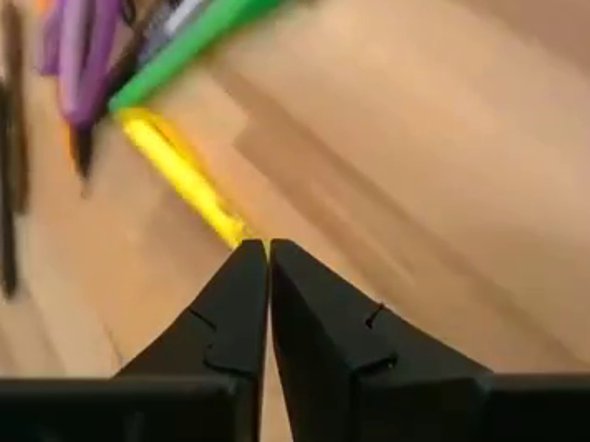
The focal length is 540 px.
> From the wrist camera, does the yellow highlighter @ x=149, y=131 show up left or right of the gripper?
left
> Determine the axial distance between the fingertips and the yellow highlighter @ x=149, y=131.
12.9 cm
